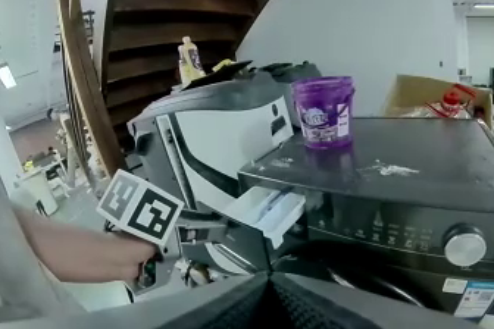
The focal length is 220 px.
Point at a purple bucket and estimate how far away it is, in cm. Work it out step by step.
Position in the image: (321, 99)
Endpoints: (299, 116), (350, 109)
Apparent size = √((350 - 299)² + (116 - 109)²) = 51 px
True size ≈ 13.4 cm
Depth = focal length × true size / apparent size = 220 × 13.4 / 51 = 57.8 cm
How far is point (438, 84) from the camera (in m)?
1.043
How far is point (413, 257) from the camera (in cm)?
33.4
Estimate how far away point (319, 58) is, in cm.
168.1
